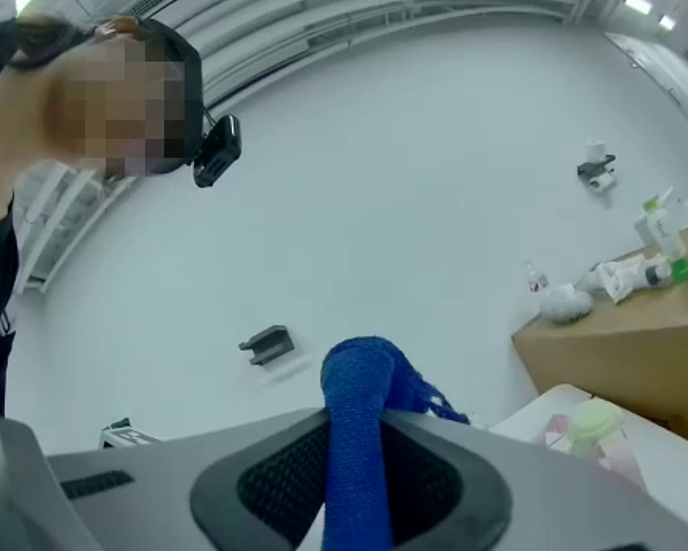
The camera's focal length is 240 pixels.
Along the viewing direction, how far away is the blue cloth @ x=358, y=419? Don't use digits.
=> three inches
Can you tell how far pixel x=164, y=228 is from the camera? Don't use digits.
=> forty-eight inches
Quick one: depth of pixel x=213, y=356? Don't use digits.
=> thirty-seven inches
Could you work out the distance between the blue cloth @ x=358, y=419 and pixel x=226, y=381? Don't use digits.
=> forty-one inches
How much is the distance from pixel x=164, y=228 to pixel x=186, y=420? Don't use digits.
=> forty-one inches
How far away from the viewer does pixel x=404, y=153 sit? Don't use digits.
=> forty-one inches
